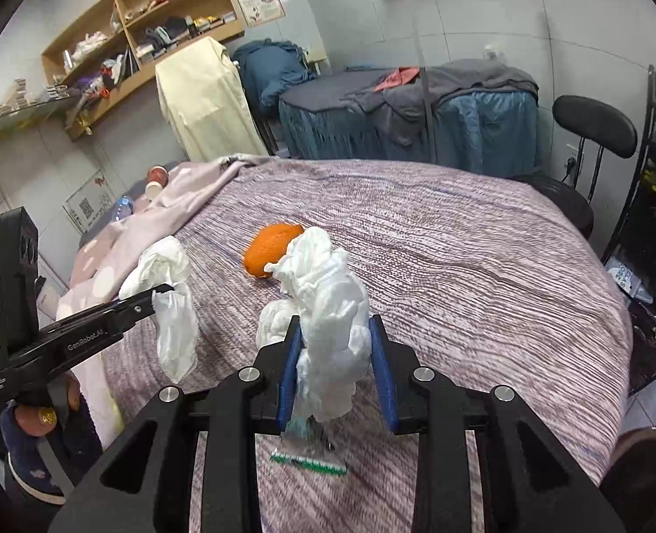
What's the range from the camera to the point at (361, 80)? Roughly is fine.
97 centimeters.

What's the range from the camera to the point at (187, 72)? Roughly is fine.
105 centimeters.

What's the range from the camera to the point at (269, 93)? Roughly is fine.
170 centimeters.

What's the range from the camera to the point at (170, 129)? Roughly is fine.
158 centimeters.

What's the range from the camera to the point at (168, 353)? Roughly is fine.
15 centimeters.

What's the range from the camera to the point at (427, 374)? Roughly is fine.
8 centimeters.

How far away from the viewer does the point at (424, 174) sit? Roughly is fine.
28 centimeters.

